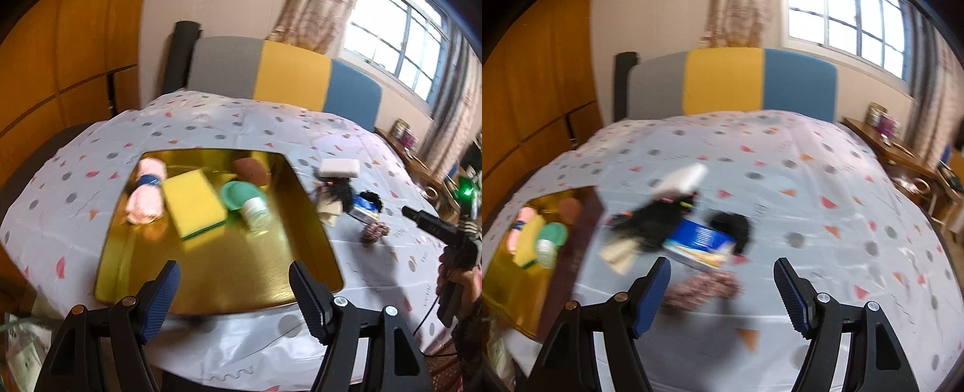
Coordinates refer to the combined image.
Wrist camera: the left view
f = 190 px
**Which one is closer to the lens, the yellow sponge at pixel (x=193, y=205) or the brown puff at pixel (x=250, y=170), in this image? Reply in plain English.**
Of the yellow sponge at pixel (x=193, y=205) and the brown puff at pixel (x=250, y=170), the camera is closer to the yellow sponge.

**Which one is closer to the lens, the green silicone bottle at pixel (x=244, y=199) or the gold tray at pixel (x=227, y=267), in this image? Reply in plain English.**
Of the green silicone bottle at pixel (x=244, y=199) and the gold tray at pixel (x=227, y=267), the camera is closer to the gold tray.

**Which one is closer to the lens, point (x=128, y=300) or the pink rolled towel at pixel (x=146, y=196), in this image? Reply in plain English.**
Of point (x=128, y=300) and the pink rolled towel at pixel (x=146, y=196), the camera is closer to point (x=128, y=300).

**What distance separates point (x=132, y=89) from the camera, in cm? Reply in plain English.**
Point (x=132, y=89) has a depth from the camera of 107.5 centimetres.

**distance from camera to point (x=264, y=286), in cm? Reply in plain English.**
The estimated depth of point (x=264, y=286) from the camera is 22.2 centimetres.

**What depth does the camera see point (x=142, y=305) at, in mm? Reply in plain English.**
Measured from the camera, point (x=142, y=305) is 65 millimetres away.

